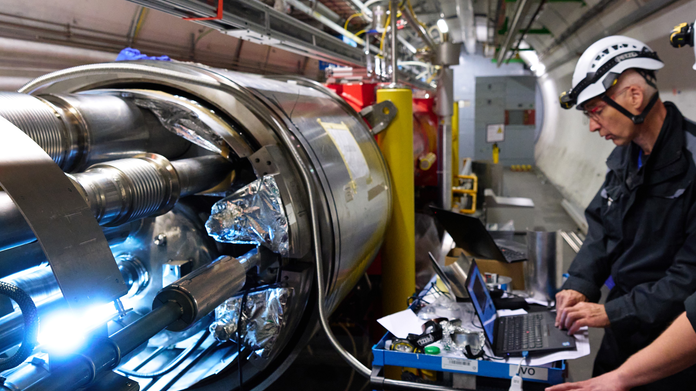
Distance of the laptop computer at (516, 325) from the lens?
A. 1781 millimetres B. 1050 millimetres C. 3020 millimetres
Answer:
A. 1781 millimetres
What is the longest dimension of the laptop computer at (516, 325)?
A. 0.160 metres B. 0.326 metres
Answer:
B. 0.326 metres
